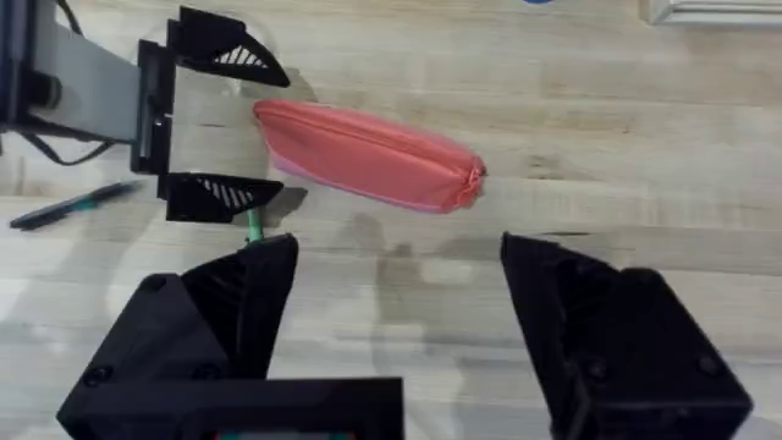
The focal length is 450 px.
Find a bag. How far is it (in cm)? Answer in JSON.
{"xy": [340, 147], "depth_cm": 40.8}
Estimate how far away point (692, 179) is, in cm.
47.9
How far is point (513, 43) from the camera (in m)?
0.504
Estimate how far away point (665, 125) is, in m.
0.487
